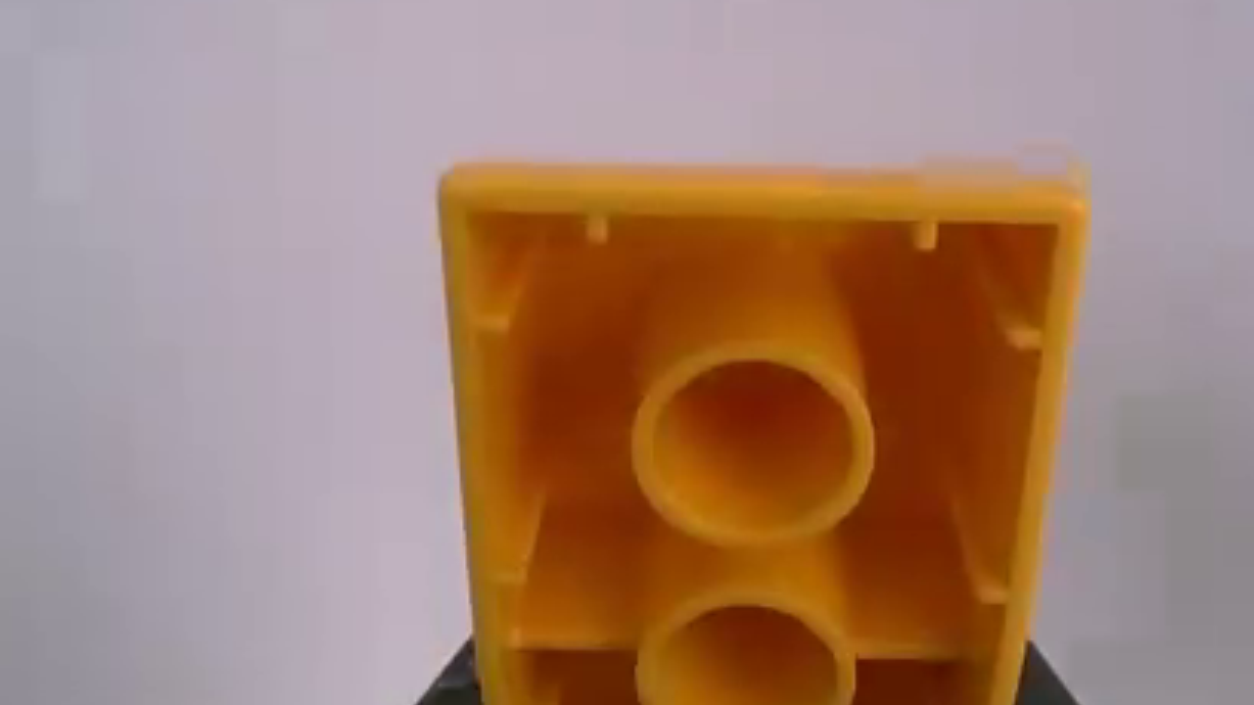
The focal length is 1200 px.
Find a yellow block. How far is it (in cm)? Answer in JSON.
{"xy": [752, 571], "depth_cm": 7.7}
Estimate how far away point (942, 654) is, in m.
0.078
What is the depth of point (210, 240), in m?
0.254
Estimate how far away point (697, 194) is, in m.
0.069
